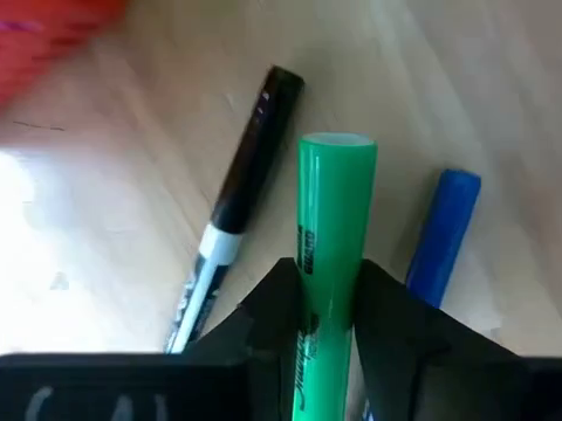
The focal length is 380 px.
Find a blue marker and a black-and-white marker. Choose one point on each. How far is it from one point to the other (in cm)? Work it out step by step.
Blue marker: at (459, 186), depth ≈ 9.5 cm
Black-and-white marker: at (261, 140), depth ≈ 10.0 cm
Difference across the image ≈ 5.2 cm
Depth difference = 10.0 - 9.5 = 0.5 cm
Distance = sqrt(difference across the image^2 + depth difference^2) = sqrt(5.2^2 + 0.5^2) = 5.2 cm
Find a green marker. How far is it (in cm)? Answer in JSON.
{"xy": [336, 153], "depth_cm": 7.9}
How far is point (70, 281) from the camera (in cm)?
13.3
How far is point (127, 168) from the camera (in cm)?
11.7
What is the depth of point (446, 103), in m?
0.097
